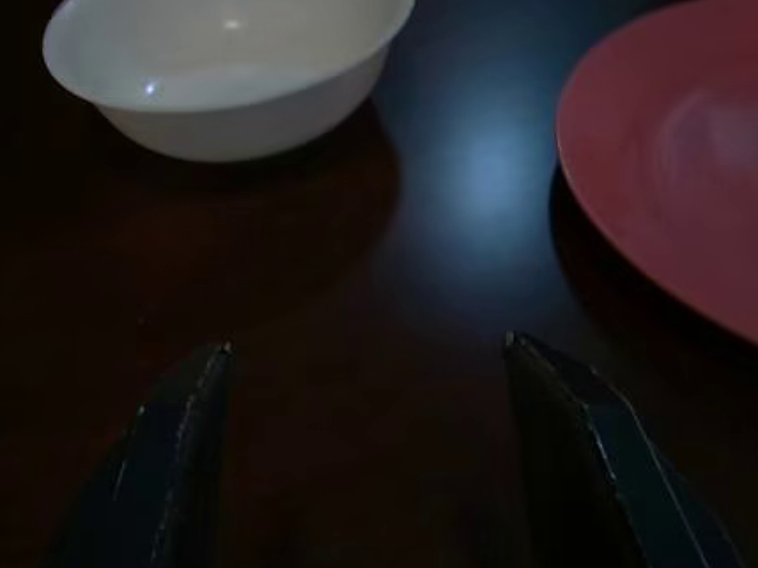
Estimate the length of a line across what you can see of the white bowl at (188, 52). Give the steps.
Physical span: about 14.0 cm
Edges: (55, 79), (412, 7)
Span in the image = sqrt((412 - 55)^2 + (79 - 7)^2) = 364 px
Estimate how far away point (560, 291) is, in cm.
23.1
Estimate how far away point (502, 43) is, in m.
0.328
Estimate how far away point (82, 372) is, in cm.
23.8
